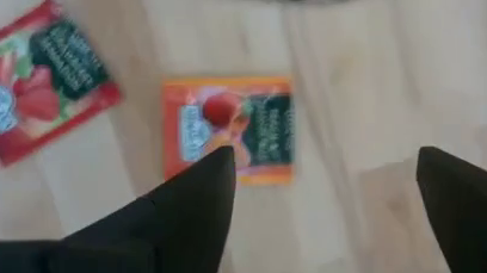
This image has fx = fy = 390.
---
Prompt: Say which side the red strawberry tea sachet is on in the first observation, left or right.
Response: left

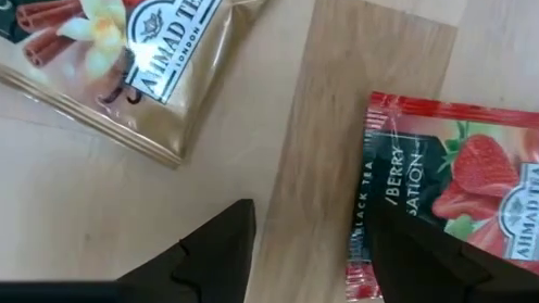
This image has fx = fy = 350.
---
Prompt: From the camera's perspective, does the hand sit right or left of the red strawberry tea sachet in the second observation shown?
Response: left

